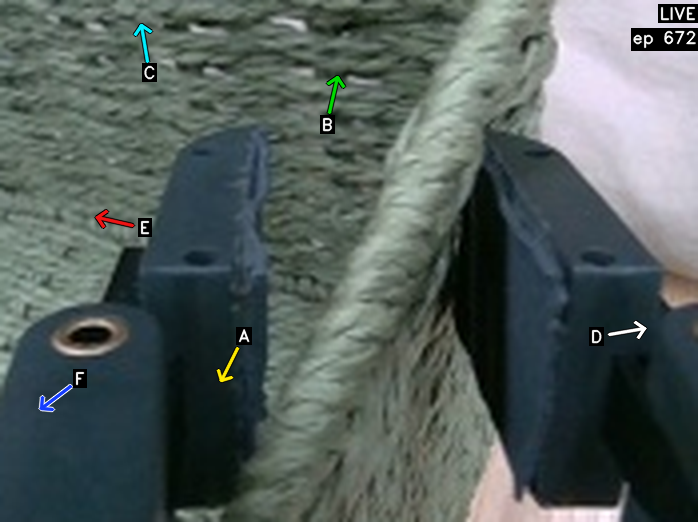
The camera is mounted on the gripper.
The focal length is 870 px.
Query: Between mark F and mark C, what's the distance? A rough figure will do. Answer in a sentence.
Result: The real-world distance between mark F and mark C is approximately 12cm.
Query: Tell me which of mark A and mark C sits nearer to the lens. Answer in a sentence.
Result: For mark A versus mark C, closer to the camera is mark A.
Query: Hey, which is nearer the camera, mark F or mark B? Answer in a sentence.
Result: Between mark F and mark B, the one closer to the camera is mark F.
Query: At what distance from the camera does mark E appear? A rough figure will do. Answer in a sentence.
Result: In camera coordinates, mark E has a depth of 23cm.
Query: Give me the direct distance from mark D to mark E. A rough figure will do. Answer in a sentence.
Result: The vector from mark D to mark E has a length of 17cm.
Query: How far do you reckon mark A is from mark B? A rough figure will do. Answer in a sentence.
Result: From mark A to mark B it is 9cm.
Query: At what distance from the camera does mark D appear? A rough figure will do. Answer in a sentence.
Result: Mark D has a depth from the camera of 8cm.
